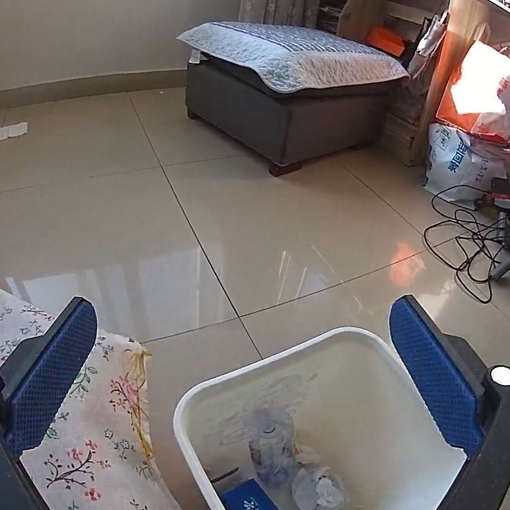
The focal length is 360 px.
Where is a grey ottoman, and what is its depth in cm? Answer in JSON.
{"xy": [265, 121], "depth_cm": 104.2}
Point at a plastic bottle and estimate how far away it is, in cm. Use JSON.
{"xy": [272, 446], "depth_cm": 37.8}
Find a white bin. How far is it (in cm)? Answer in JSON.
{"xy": [340, 346], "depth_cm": 34.3}
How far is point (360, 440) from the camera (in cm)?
36.5
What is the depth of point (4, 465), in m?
0.039
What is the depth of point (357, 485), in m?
0.367
